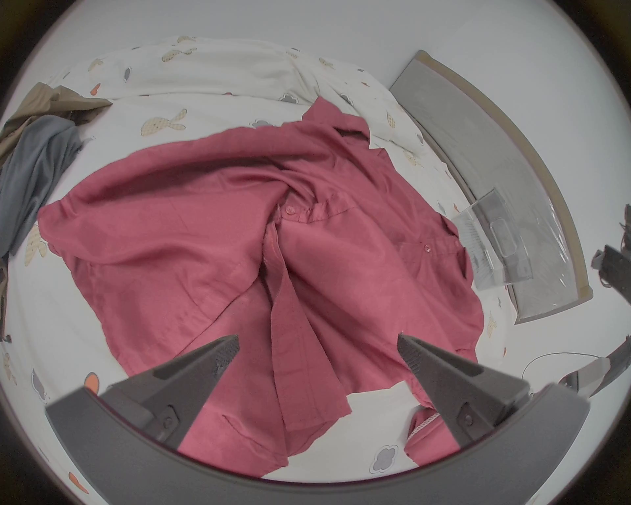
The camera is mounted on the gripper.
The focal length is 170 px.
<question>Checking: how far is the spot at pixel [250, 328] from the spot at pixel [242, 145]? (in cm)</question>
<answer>Around 18.0 cm, point to point.</answer>
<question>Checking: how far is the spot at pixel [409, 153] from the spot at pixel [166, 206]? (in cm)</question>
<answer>Around 61.4 cm, point to point.</answer>
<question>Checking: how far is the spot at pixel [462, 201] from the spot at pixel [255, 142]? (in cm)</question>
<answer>Around 77.0 cm, point to point.</answer>
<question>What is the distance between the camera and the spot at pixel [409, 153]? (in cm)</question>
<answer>45.3 cm, roughly.</answer>
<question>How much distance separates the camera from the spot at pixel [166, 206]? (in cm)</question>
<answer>13.0 cm or so.</answer>
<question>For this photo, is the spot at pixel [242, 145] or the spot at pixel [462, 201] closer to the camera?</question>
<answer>The spot at pixel [242, 145], by the look of it.</answer>
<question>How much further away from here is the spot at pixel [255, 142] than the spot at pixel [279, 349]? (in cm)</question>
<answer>The spot at pixel [255, 142] sits 2.8 cm further back.</answer>
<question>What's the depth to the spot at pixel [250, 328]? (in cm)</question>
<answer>13.1 cm or so.</answer>
